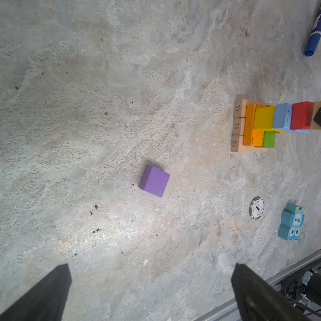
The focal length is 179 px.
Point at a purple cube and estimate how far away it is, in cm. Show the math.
Pixel: (154, 181)
Edges: (142, 175), (166, 185)
Span in the image = sqrt((166 - 142)**2 + (185 - 175)**2) = 26 px
True span ~ 3.3 cm
Depth = focal length * true span / span in the image = 179 * 3.3 / 26 = 22.7 cm
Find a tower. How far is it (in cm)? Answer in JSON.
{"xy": [265, 125], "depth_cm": 24.8}
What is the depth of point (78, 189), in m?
0.196
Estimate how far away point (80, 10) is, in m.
0.176
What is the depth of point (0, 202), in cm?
16.8
